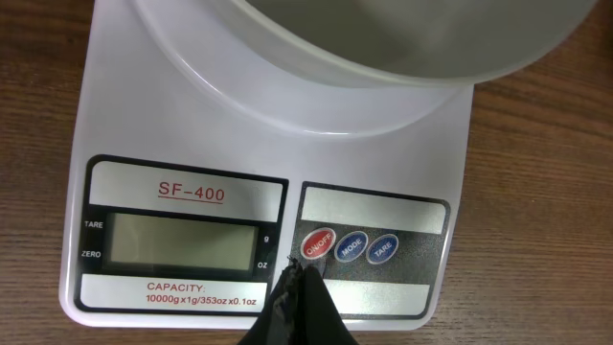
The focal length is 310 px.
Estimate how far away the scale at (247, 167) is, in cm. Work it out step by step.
Physical span ≈ 15.3 cm
Opposite edges: (71, 154), (459, 200)
Apparent span = √((459 - 71)² + (200 - 154)²) = 391 px
Distance from the camera = focal length · physical span / apparent span = 310 · 15.3 / 391 = 12.1 cm
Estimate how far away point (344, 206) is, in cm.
12.7
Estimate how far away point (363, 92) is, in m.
0.106
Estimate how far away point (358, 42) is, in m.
0.110
